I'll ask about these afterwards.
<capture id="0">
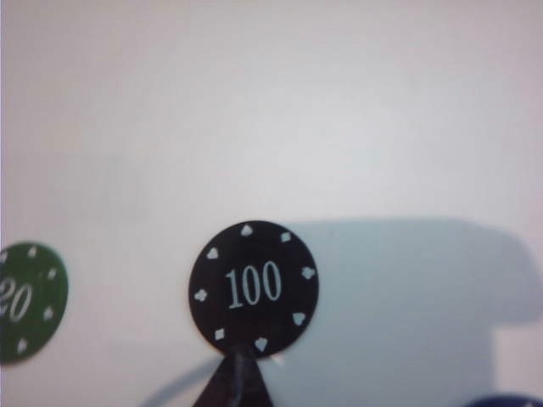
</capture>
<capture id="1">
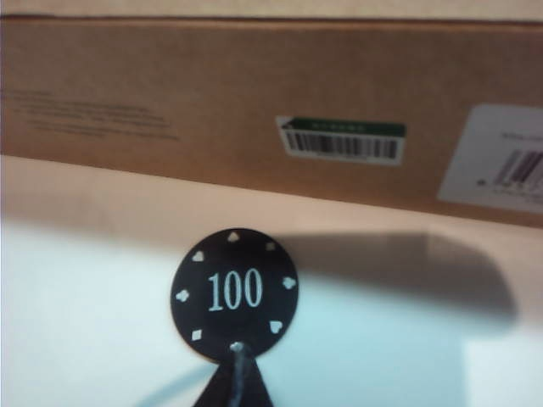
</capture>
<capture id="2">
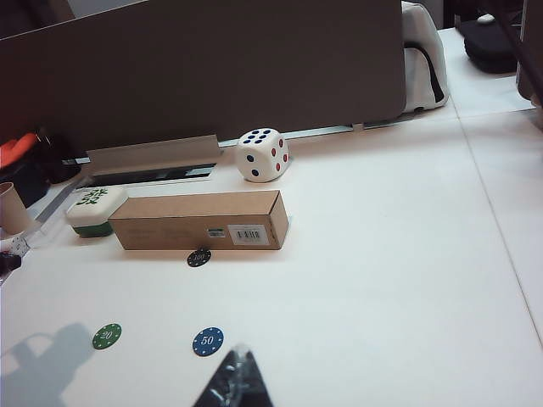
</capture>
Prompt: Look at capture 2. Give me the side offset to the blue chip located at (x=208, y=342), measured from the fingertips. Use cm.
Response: left by 7.9

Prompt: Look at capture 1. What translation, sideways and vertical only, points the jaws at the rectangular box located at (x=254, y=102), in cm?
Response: right by 0.4, then up by 5.6

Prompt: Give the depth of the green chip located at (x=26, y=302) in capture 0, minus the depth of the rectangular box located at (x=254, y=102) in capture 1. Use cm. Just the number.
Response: 4.1

